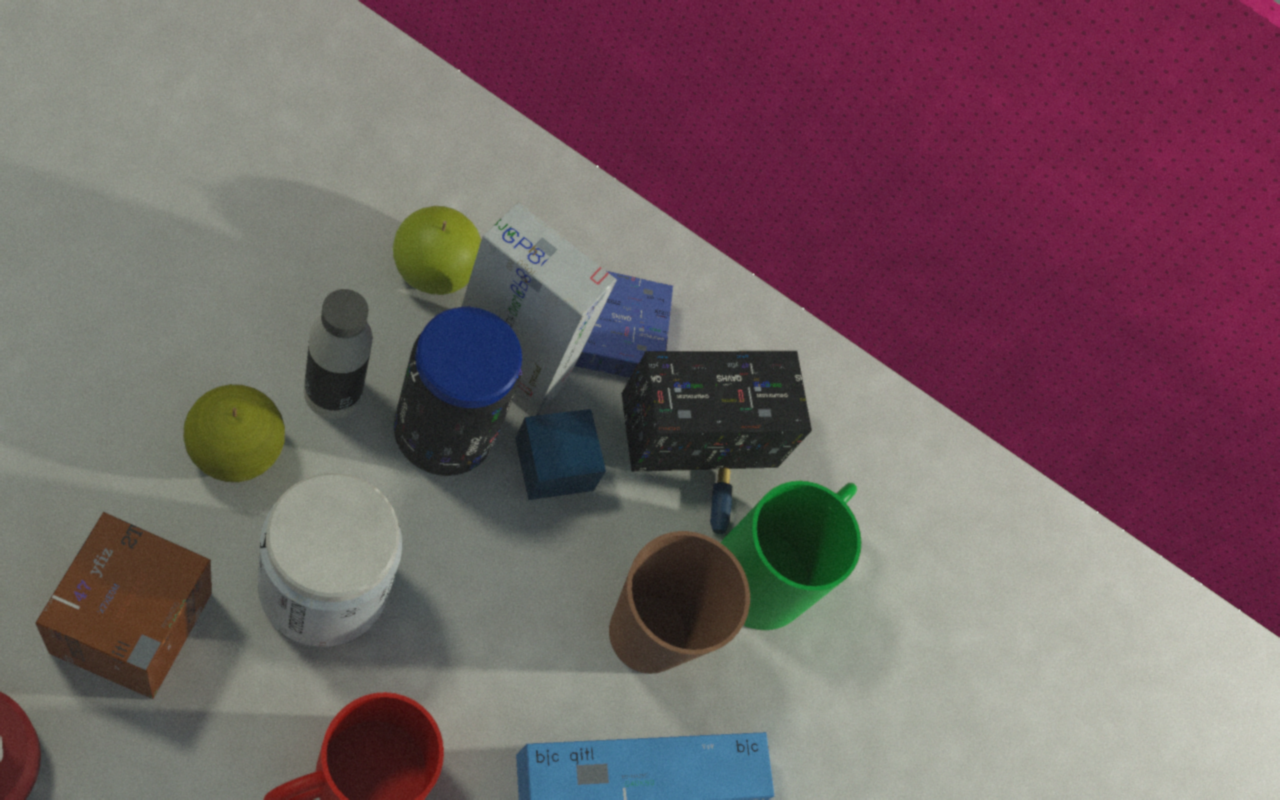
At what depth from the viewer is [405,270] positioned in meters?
1.073

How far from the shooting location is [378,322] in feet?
3.579

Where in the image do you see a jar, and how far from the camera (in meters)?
(328, 559), 0.890 meters

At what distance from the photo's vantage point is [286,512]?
35.26 inches

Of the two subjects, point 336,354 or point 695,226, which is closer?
point 336,354

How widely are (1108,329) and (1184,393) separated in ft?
0.298

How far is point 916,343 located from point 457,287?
1.777 feet

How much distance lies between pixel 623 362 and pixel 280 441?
0.266 m

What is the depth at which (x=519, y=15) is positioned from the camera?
1.387 m

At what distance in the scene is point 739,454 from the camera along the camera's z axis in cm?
108.6

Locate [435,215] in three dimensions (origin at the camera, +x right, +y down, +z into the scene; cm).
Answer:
(-15.2, -13.7, 107.1)

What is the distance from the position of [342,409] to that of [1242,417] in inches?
30.65

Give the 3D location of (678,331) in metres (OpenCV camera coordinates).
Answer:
(0.031, -0.055, 1.154)

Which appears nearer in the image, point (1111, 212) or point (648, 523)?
point (648, 523)

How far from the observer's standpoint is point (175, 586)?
0.898 meters

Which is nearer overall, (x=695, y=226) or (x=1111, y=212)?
(x=1111, y=212)

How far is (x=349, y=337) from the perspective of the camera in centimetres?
94.7

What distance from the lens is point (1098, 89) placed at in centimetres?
108.8

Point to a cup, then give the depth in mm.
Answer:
(678,602), 1044 mm
